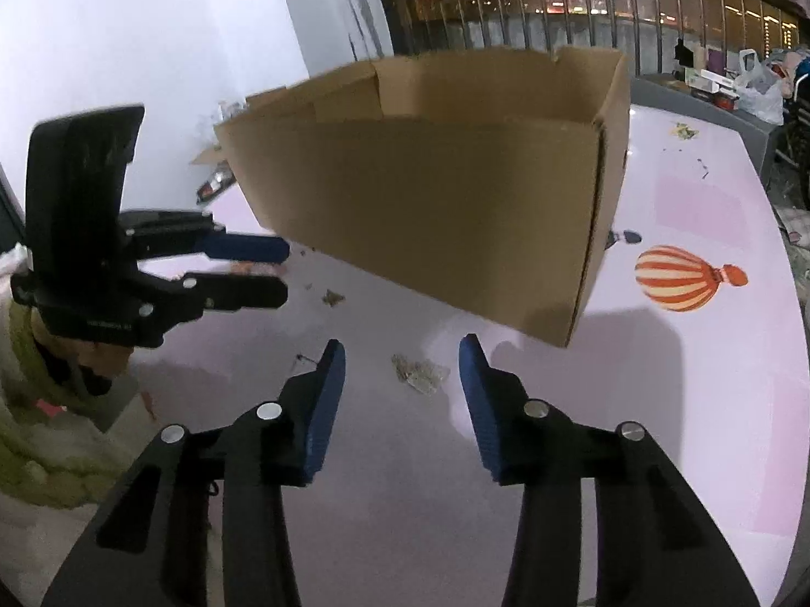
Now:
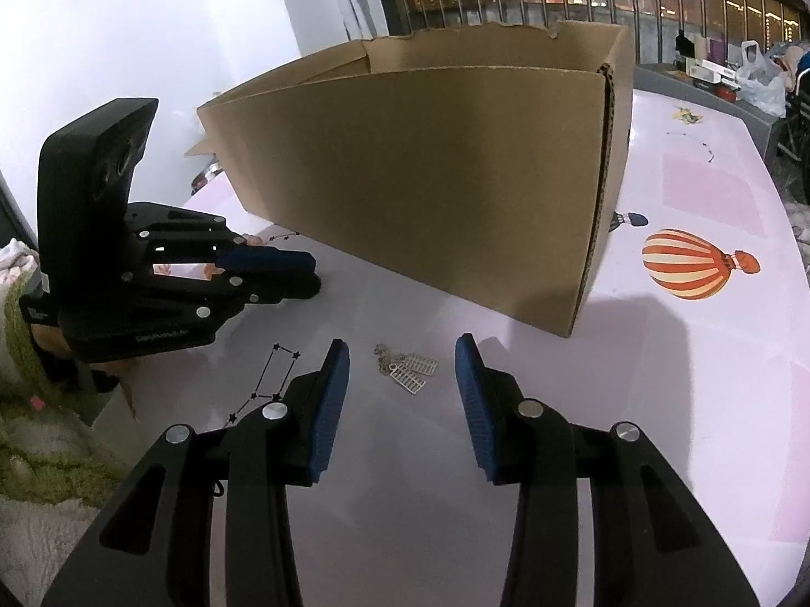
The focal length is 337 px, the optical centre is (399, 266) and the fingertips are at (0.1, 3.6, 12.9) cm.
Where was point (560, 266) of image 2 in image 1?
[556, 287]
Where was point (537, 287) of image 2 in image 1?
[535, 304]
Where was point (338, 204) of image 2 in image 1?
[352, 224]
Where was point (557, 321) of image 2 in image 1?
[555, 334]
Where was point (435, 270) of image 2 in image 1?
[441, 286]
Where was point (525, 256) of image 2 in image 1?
[524, 276]
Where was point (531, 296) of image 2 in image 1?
[530, 311]
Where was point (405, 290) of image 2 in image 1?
[415, 302]
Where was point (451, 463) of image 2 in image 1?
[457, 465]
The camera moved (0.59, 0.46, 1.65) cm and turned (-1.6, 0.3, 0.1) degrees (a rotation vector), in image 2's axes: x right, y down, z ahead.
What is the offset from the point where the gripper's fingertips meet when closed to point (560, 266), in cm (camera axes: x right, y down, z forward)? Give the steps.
In image 1: (556, 287)
Lens distortion: too large to triangulate
Depth ~ 11.3 cm
Right of the camera ~ 5.9 cm
Down from the camera ~ 0.0 cm
Offset = (right, down, depth) - fingertips = (5.9, 0.0, 11.3) - (0.1, 3.6, 12.9) = (5.8, -3.6, -1.6) cm
Between the fingers? no
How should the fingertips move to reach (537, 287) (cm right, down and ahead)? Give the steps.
In image 1: (535, 304)
Lens distortion: small
Corrected for the turn = (535, 304) rotated by (1.6, -0.3, -0.1) degrees = (533, 294)
Disparity in y = 294 - 287 = 7 px, too small to triangulate
Depth ~ 12.8 cm
Right of the camera ~ 5.6 cm
Down from the camera ~ 0.8 cm
Offset = (right, down, depth) - fingertips = (5.6, 0.8, 12.8) - (0.1, 3.6, 12.9) = (5.5, -2.8, -0.1) cm
Between the fingers? no
